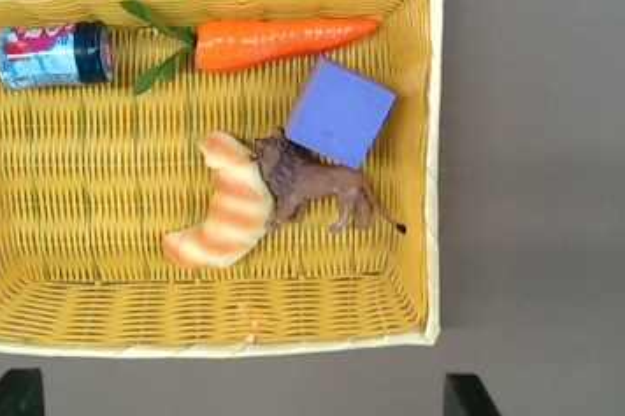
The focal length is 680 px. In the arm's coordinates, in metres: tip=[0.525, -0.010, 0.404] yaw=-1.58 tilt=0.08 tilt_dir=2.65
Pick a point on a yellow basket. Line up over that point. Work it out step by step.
Yellow basket: at (58, 183)
Spot straight below the gripper: (292, 138)
Gap right in the image ≈ -0.199 m
Gap up in the image ≈ -0.048 m
Image right, in the arm's axes = (cos(yaw), sin(yaw)) = (cos(-1.58), sin(-1.58)) = (-0.009, -1.000)
Image up, in the arm's axes = (-sin(yaw), cos(yaw)) = (1.000, -0.009)
Move = gap right × image right + gap up × image up = -0.199 × (-0.009, -1.000) + (-0.048) × (1.000, -0.009) = (-0.046, 0.199) m
New position = tip + move = (0.525, -0.010) + (-0.046, 0.199) = (0.479, 0.189) m
Distance to move = √((-0.046)² + 0.199²) = 0.204 m
Lined up before the move (within 0.02 m)? 0.204 ≥ 0.02, so no
